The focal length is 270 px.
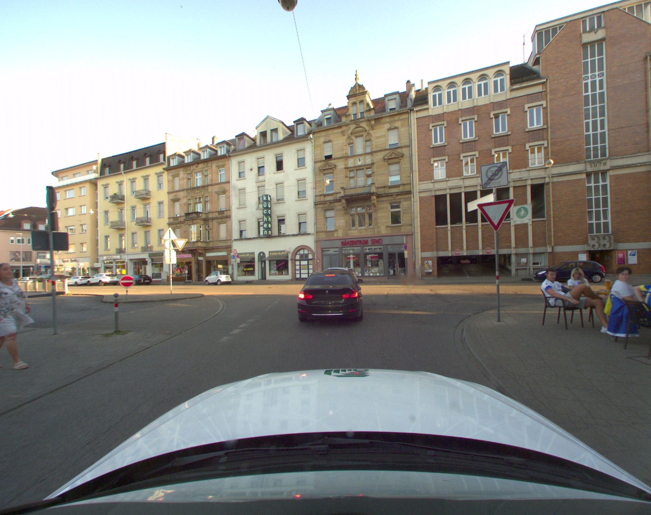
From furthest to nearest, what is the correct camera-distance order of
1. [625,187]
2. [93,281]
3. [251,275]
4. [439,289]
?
[93,281], [251,275], [625,187], [439,289]

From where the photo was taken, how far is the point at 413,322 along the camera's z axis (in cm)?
695

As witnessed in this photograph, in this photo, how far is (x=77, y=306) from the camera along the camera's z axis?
1346 centimetres

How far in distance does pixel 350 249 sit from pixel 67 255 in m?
52.0

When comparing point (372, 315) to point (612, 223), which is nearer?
point (372, 315)

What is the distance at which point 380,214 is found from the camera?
91.5 feet

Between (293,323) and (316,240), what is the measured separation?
2360cm

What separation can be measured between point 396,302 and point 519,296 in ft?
17.9

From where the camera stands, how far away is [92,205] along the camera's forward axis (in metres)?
48.8

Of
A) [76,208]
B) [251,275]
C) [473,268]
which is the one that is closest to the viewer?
[473,268]

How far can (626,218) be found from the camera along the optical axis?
19875 mm

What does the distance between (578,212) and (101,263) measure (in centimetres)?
6243

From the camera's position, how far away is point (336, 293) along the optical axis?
6.85 meters

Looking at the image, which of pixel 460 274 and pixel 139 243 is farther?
pixel 139 243

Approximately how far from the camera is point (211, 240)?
36752mm

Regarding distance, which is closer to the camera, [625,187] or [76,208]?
[625,187]

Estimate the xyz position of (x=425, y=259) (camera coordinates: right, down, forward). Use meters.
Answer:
(9.71, 0.23, 25.98)

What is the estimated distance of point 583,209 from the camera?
2103cm

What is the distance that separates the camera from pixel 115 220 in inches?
1788

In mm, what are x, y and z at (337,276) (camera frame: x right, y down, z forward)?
(317, 497, 7114)

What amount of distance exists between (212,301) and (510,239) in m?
24.1

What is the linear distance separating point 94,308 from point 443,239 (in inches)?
994

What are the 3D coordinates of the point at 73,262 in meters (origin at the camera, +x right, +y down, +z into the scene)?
(-42.88, 0.94, 49.87)
